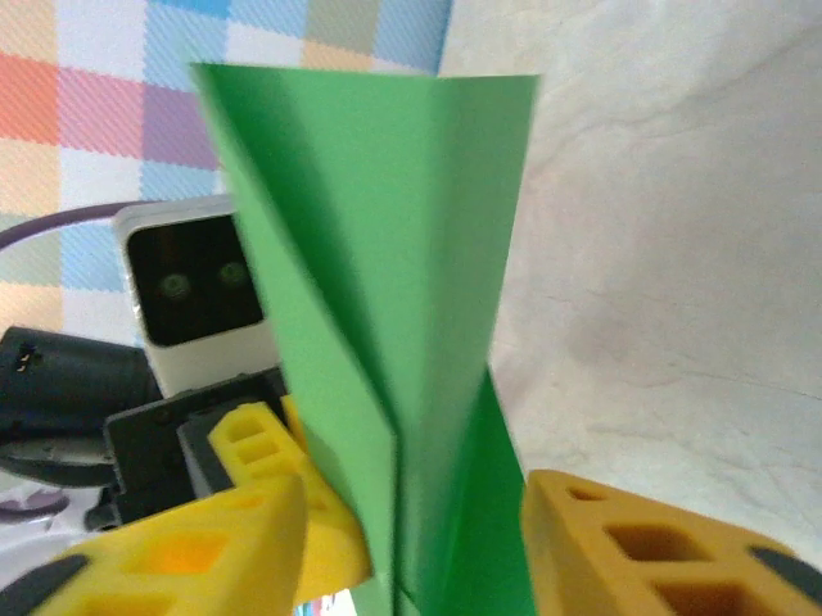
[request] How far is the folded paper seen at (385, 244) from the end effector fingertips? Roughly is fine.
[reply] 5 cm
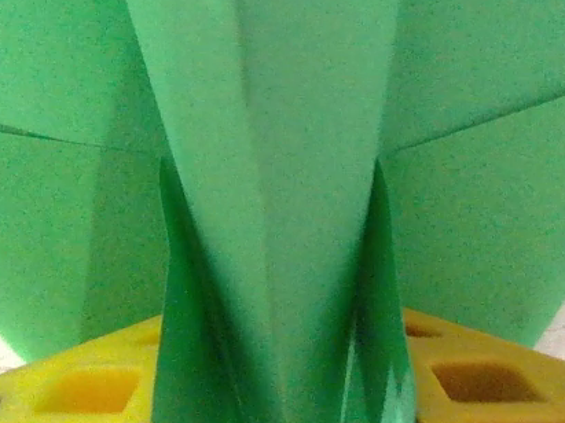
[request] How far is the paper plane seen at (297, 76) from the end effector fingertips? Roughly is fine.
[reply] 5 cm
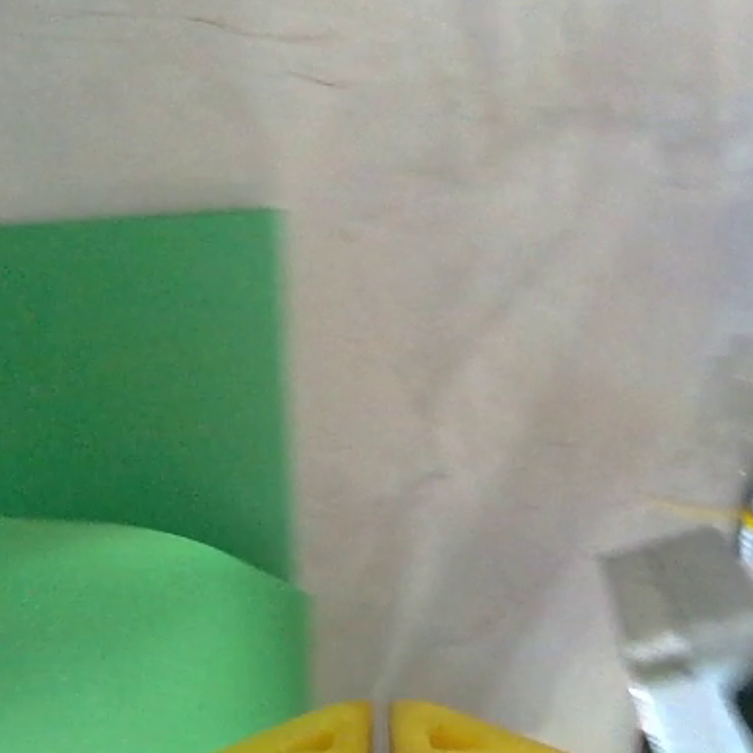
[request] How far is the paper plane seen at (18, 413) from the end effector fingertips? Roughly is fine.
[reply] 6 cm
